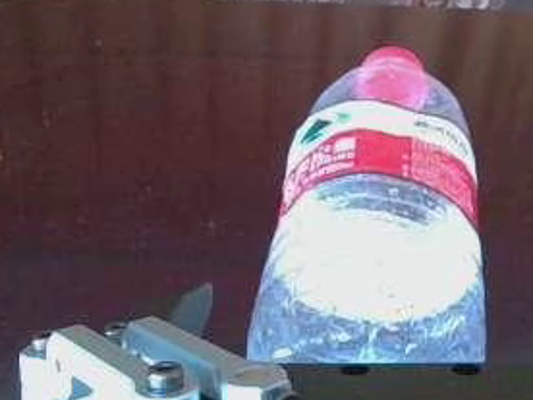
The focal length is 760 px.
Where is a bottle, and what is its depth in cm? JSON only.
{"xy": [371, 277], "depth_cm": 20.1}
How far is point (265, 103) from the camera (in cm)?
37.9
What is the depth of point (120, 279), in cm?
27.0
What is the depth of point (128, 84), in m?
0.382
